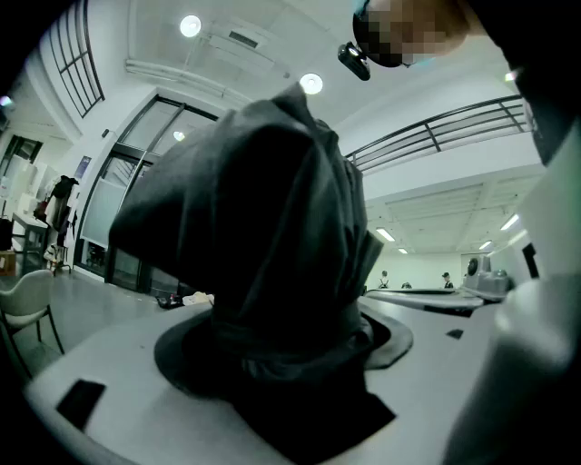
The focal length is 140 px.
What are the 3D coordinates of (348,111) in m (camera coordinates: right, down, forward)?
(1.518, -3.100, 2.694)

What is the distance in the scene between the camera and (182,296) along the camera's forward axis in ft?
4.461

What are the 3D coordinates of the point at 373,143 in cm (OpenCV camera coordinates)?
(169.1, -177.3, 221.2)

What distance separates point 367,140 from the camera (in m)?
2.382

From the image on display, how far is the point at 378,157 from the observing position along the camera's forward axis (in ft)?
6.954

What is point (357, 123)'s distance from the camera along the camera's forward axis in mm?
2631

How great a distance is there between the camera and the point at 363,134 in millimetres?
2464

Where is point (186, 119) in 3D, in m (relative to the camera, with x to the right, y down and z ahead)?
(-2.704, -2.952, 2.479)

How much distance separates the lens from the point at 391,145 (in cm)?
189.1

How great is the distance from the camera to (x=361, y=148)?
2.442m

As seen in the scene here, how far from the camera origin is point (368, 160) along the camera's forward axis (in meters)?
2.302

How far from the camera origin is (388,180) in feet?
5.775
